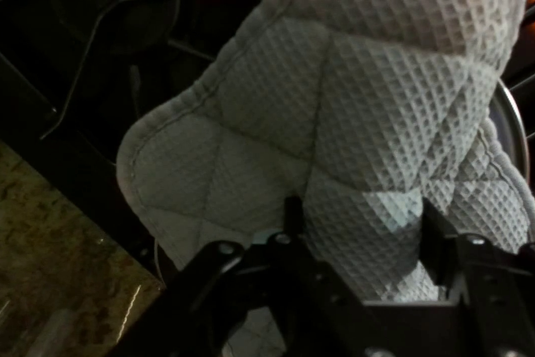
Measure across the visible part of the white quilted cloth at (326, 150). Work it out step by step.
Physical span ~ 17.0 cm
Endpoints: (120, 150), (501, 150)
Span in the image = 501 - 120 = 381 px
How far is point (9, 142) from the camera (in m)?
0.335
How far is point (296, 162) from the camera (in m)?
0.152
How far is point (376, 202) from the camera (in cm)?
14.1
